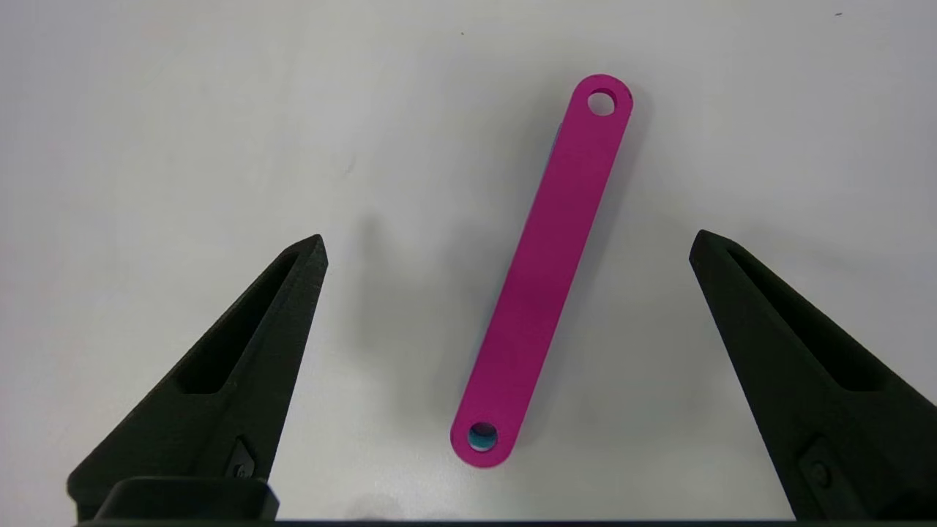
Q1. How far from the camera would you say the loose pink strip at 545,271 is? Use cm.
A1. 15.0 centimetres, roughly.

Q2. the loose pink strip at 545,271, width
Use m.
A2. Something like 0.020 metres.

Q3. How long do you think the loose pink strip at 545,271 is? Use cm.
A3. It's about 13.2 centimetres long.

